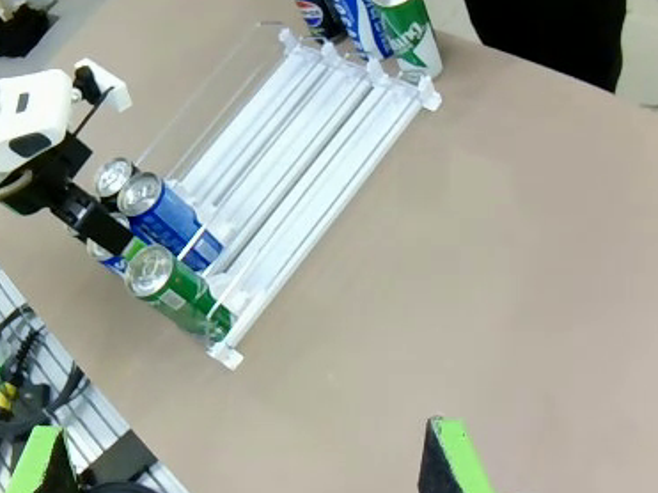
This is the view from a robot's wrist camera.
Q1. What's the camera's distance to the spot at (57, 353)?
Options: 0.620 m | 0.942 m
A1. 0.942 m

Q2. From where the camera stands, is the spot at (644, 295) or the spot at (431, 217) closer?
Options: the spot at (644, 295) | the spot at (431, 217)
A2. the spot at (644, 295)

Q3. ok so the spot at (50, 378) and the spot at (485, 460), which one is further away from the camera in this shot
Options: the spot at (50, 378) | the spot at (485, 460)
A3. the spot at (50, 378)

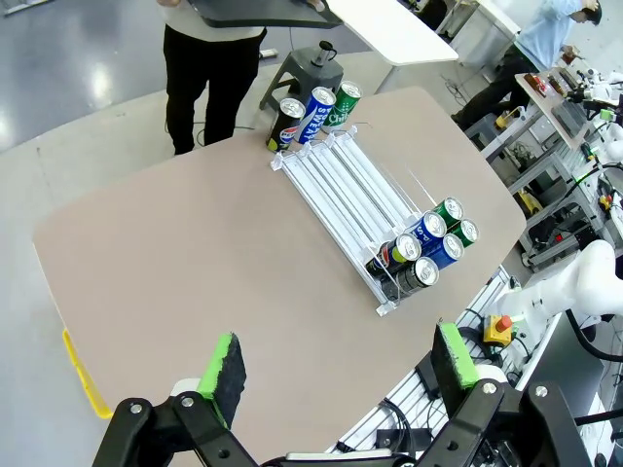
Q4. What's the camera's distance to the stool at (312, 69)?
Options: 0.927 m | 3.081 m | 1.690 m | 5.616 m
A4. 1.690 m

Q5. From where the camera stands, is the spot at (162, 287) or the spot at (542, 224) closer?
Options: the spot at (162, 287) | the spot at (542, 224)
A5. the spot at (162, 287)

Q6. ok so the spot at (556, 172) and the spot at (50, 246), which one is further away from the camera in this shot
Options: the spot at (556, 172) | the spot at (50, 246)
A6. the spot at (556, 172)

